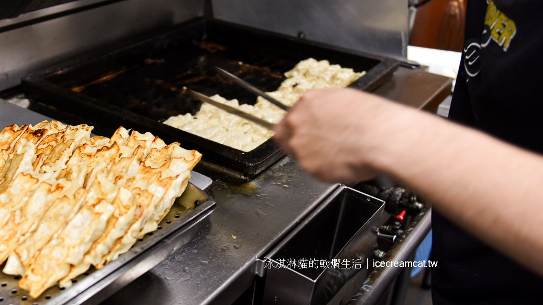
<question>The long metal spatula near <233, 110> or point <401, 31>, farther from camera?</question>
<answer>point <401, 31></answer>
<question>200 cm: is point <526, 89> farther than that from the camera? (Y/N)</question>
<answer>N</answer>
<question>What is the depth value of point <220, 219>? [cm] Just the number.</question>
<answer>125.1</answer>
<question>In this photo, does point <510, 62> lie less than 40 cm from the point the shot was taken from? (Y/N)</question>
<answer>N</answer>
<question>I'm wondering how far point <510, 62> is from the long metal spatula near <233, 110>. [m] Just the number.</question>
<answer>0.464</answer>
